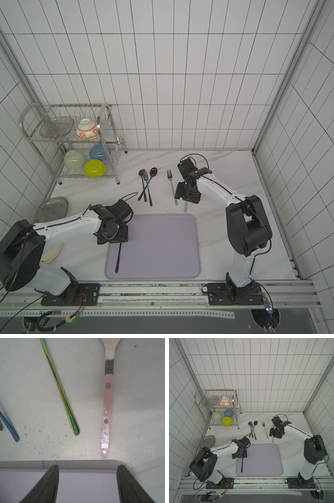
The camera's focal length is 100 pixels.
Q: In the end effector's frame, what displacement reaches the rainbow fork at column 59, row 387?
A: 47 mm to the left, 50 mm up and 93 mm forward
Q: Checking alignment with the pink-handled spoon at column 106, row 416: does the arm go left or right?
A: right
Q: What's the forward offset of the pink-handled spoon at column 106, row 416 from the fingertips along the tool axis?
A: about 68 mm
